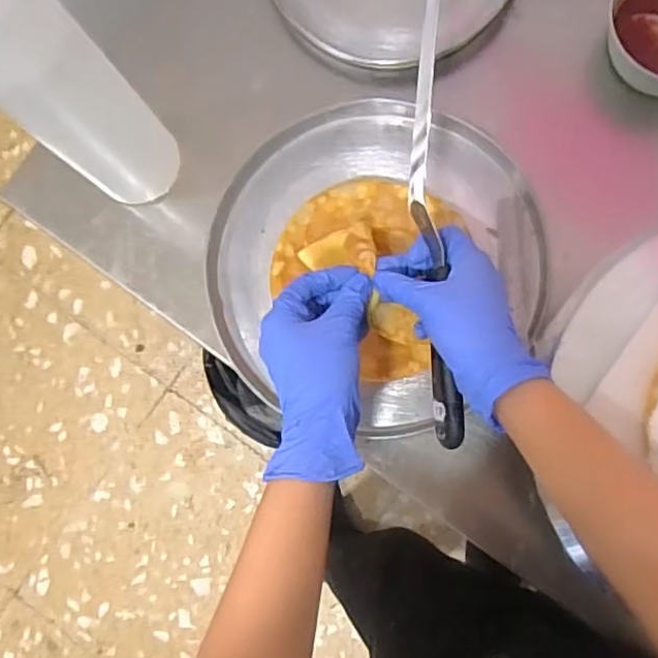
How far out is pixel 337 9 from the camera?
62.8 cm

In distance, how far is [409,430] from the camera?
538 millimetres

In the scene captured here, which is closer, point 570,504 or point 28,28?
point 570,504

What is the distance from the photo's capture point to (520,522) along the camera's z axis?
1.681 ft

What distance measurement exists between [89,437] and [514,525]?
104.3 cm

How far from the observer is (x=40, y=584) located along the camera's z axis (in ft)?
4.328

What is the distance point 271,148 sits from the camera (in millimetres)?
591

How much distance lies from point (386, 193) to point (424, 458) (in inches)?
8.89

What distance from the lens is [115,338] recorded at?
137.5 cm

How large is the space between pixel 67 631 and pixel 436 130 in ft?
3.965

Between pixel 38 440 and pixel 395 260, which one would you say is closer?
pixel 395 260

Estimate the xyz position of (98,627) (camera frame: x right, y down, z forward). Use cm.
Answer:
(-43.8, 58.3, 128.5)

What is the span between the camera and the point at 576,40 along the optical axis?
58.2 centimetres

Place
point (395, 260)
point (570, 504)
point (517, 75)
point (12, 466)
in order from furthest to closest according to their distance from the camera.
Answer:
1. point (12, 466)
2. point (517, 75)
3. point (395, 260)
4. point (570, 504)

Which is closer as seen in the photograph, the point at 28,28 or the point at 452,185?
the point at 28,28

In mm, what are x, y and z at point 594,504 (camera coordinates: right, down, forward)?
(145, 96, 328)

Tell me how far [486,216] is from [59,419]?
109.0cm

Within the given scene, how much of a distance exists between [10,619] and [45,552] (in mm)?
142

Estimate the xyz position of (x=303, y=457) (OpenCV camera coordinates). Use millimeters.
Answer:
(-13, 74, 368)

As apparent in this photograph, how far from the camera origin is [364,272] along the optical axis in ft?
1.485

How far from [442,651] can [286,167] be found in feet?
1.423

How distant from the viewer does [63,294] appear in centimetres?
141.2

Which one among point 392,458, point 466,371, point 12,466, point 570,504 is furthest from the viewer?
point 12,466
